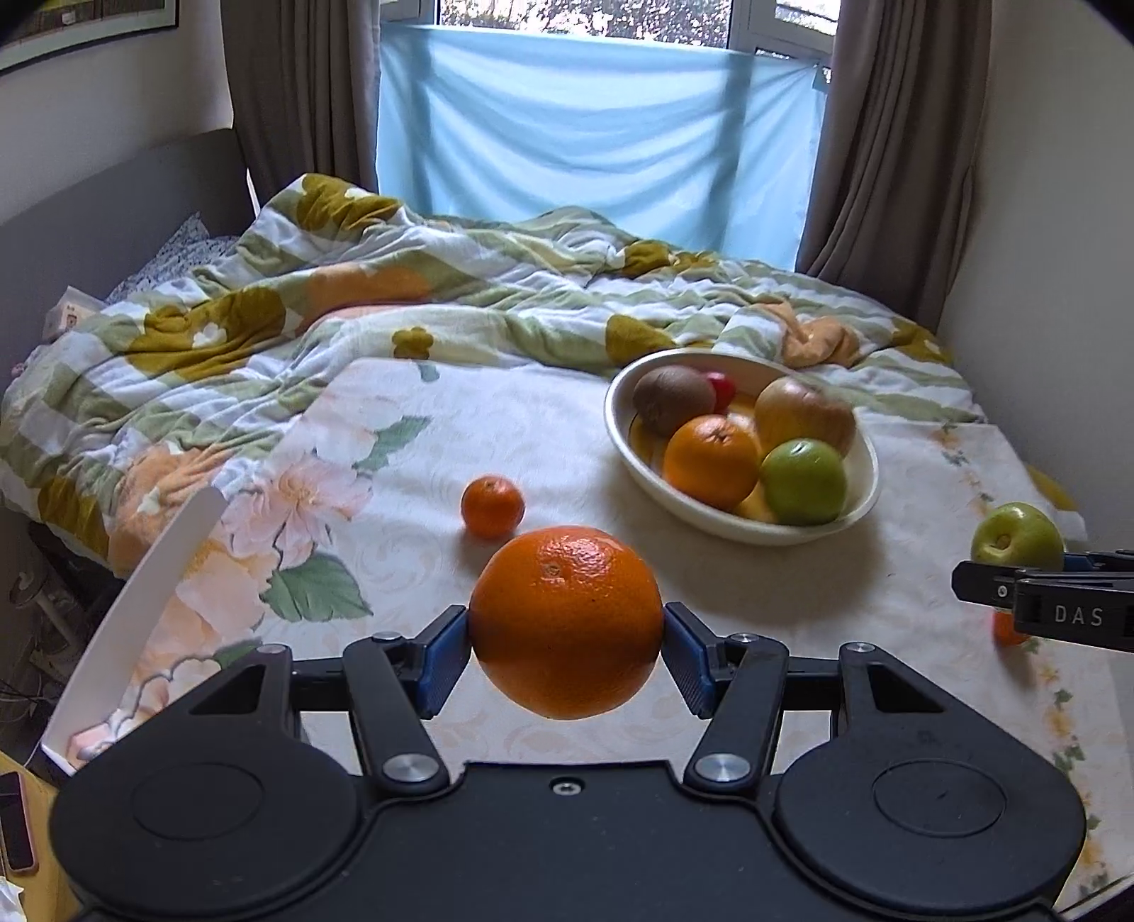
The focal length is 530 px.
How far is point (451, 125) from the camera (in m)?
1.263
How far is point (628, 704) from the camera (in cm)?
23.4
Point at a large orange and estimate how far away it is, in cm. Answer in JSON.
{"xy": [563, 619], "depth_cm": 12.2}
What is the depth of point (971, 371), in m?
1.013
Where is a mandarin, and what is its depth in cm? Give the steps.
Position in the image: (493, 504)
Edges: (476, 538), (506, 478)
Size in pixels = sqrt((506 - 476)^2 + (538 - 478)^2) = 67 px
True size ≈ 3.8 cm
Distance from the camera = focal length * true size / size in pixels = 530 * 3.8 / 67 = 30.1 cm
